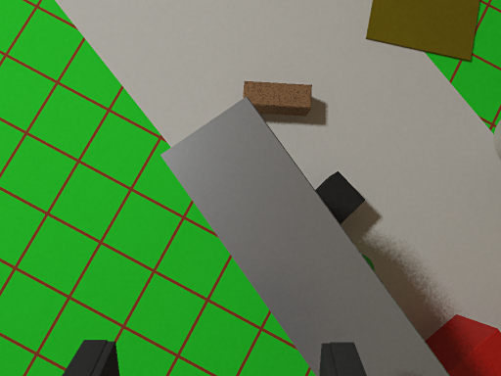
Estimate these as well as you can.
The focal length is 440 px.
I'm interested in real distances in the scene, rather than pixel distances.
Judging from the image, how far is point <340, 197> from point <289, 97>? 8.5 cm.
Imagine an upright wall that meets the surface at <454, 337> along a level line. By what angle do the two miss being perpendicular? 90°.
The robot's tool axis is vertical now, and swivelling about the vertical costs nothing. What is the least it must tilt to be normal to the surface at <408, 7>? 0°.
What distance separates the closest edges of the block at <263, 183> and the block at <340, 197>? 2.4 cm.
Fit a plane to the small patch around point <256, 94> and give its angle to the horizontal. 0°.
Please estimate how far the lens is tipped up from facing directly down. 7°.
